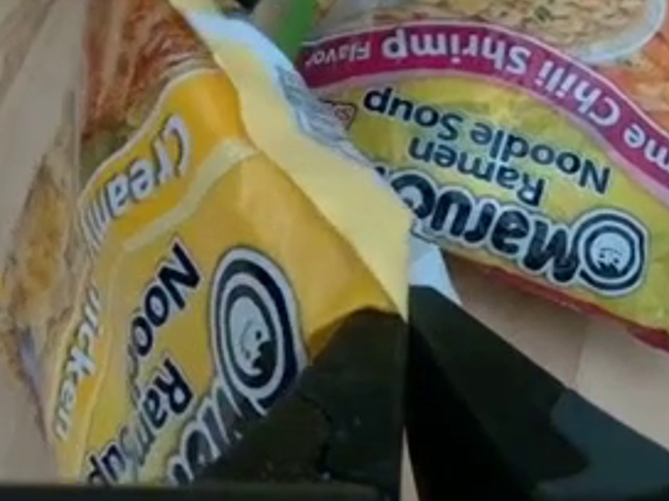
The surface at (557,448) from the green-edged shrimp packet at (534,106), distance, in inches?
They're about 6.4 inches apart.
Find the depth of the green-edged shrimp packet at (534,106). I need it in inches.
The depth is 8.4 inches.
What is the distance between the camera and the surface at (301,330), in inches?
Its depth is about 3.9 inches.
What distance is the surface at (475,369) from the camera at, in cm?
I'd say 8.0 centimeters.
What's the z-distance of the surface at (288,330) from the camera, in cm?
Somewhere near 10.0 centimeters.
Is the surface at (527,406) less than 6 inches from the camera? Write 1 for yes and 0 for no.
1
